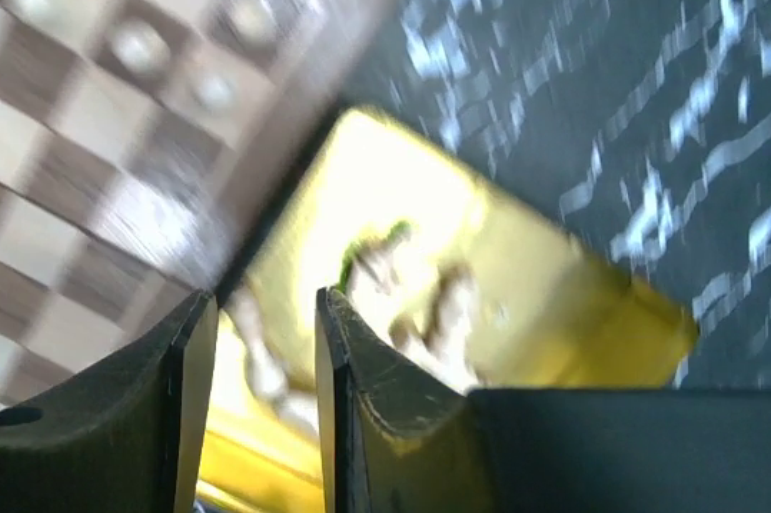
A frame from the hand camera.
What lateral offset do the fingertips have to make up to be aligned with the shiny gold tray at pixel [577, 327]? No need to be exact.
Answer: My estimate is 14 cm right.
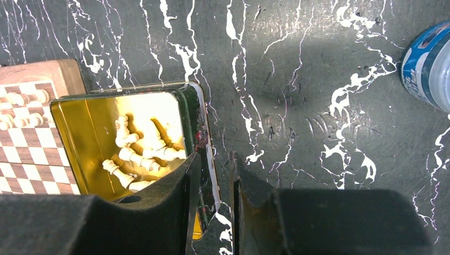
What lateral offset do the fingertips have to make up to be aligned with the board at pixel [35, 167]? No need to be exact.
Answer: My estimate is 29 cm left.
